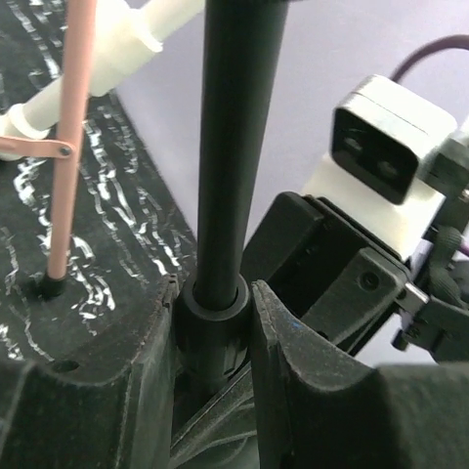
Determine if the black pole seen at <244, 23> sits right or left of the thin pink tripod leg seen at <77, 59> in the picture. Format: JSON
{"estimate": "right"}
Using the black pole seen at <244, 23> as the baseline, is the thin pink tripod leg seen at <77, 59> farther from the camera or closer to it? Format: JSON
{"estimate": "farther"}
